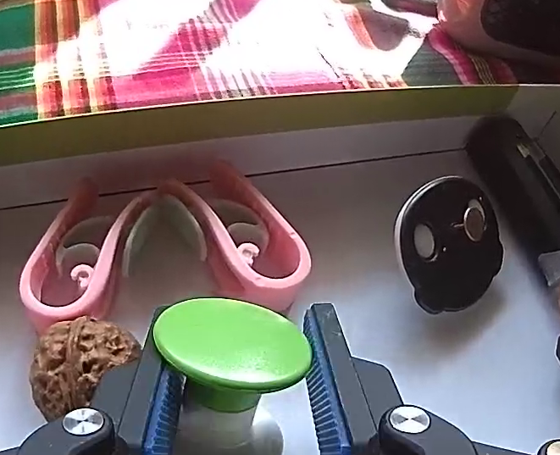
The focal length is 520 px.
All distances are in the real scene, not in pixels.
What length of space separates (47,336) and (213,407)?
0.040 metres

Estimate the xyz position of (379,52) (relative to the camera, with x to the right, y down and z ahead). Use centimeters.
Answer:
(4.9, -8.3, 23.8)

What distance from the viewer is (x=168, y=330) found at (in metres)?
0.102

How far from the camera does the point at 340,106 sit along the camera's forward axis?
161 millimetres

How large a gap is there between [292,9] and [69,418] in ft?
0.729

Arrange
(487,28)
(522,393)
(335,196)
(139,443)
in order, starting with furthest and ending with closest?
(487,28) > (335,196) > (522,393) > (139,443)

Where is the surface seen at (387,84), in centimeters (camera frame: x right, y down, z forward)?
(4.9, -6.3, 22.5)

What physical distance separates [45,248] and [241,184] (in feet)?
0.191

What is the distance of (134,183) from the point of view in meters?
0.155

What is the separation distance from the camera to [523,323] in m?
0.164

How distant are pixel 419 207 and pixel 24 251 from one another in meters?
0.118

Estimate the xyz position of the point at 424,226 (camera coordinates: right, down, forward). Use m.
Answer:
(0.043, 0.000, 0.152)

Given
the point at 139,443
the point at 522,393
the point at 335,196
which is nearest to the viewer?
the point at 139,443

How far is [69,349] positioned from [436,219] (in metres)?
0.108

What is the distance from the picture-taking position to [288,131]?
0.533ft

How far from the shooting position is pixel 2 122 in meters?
0.168

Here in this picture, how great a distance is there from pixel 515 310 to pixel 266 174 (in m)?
0.098

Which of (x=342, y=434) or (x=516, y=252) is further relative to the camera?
(x=516, y=252)

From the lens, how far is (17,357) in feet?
0.405

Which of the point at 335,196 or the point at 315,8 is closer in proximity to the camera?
the point at 335,196

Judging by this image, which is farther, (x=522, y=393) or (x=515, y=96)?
(x=515, y=96)

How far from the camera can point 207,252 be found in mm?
143

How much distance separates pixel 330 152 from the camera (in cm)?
17.7
